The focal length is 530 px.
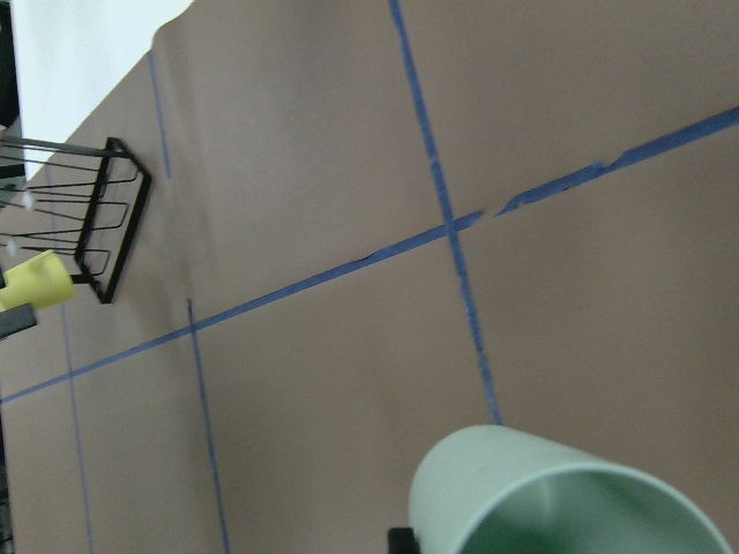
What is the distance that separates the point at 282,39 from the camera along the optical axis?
0.572m

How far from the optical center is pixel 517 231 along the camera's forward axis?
0.406 meters

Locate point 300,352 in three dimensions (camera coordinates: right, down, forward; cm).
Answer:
(-7.4, 8.2, 56.4)

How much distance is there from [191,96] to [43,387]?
692 mm

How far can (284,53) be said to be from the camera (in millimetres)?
571

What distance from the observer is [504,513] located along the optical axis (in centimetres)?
17.4

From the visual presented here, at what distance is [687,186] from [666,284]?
63 millimetres

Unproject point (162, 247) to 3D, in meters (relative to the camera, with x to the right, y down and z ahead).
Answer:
(-0.289, -0.038, 0.739)

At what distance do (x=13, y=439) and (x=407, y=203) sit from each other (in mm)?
1123

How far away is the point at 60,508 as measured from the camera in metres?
0.982

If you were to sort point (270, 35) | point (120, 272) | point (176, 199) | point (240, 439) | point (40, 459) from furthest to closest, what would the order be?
point (40, 459) > point (120, 272) > point (176, 199) > point (240, 439) > point (270, 35)

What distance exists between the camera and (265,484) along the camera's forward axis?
0.606m

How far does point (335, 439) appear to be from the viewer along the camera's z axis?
21.01 inches

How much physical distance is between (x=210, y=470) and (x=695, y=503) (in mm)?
540

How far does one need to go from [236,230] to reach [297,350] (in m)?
0.168

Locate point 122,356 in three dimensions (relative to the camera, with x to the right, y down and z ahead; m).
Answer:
(-0.379, 0.124, 0.817)

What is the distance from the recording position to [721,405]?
1.067ft

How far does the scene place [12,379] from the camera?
114.2 centimetres

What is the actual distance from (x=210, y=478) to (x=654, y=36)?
0.654m

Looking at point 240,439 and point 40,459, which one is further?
point 40,459

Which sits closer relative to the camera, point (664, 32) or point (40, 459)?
point (664, 32)

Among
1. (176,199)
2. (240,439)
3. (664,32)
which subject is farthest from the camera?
(176,199)

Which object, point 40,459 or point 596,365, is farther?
point 40,459
